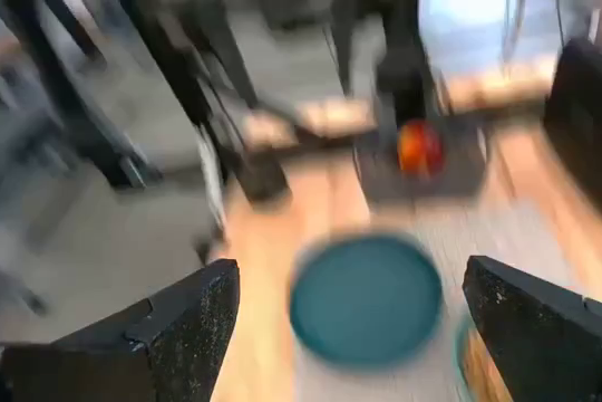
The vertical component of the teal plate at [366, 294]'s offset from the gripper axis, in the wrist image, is 0.228 meters down.
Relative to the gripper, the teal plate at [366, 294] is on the right.
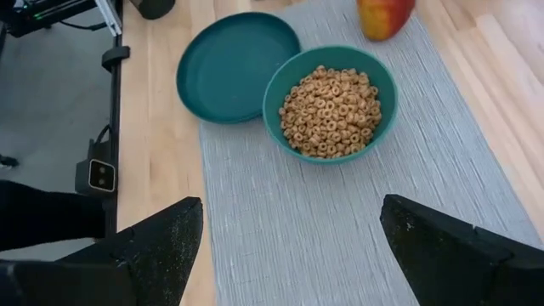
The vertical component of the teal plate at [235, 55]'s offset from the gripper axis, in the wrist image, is 0.049 meters up.
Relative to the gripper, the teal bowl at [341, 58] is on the right.
